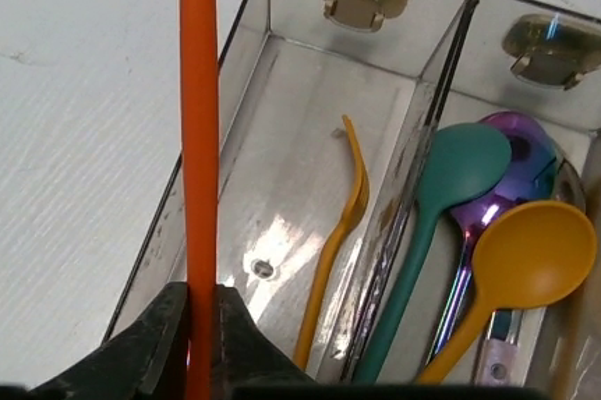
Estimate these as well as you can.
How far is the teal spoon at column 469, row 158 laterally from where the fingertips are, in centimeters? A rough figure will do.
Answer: right by 11 centimeters
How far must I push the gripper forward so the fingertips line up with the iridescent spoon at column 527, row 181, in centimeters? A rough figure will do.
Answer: 7 centimeters
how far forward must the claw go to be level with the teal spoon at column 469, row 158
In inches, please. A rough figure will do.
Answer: 3 inches
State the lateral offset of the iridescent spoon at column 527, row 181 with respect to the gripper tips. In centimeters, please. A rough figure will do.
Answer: right by 13 centimeters
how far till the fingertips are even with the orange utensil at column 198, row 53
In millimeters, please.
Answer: 37 millimeters
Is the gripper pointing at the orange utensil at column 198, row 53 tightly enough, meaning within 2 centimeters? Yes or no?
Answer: no
